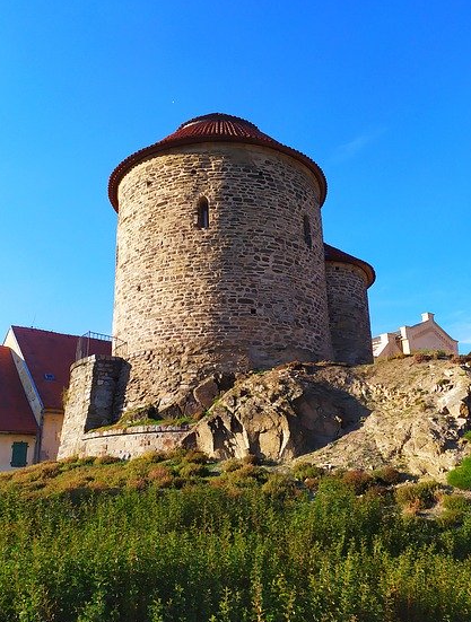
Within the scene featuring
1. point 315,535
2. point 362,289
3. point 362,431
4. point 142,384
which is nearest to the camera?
point 315,535

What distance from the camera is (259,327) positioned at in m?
17.5

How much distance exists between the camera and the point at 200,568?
5384mm

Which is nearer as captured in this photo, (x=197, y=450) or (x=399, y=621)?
(x=399, y=621)

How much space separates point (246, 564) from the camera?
225 inches

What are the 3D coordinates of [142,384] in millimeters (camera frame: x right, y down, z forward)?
(-2882, 2284, 17209)

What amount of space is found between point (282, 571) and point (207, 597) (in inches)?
42.2

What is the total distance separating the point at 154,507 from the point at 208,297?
938 cm

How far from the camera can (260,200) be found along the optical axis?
18532 millimetres

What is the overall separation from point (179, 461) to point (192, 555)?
8.49 metres

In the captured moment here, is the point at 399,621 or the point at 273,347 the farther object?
the point at 273,347

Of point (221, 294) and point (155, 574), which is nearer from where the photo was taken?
point (155, 574)

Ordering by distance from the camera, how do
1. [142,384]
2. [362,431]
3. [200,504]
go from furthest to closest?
[142,384], [362,431], [200,504]

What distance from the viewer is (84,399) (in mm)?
17740

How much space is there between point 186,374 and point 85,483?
5.07 m

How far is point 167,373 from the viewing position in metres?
16.9

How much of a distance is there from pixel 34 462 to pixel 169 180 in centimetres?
1368

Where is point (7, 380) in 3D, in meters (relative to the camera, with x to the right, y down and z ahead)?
(-10.91, 3.35, 26.48)

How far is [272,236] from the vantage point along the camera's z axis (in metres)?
18.4

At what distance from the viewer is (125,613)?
486 cm

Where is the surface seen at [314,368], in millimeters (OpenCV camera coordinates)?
(2293, 1670, 16027)

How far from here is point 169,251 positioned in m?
18.0

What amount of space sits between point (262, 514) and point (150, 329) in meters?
9.87
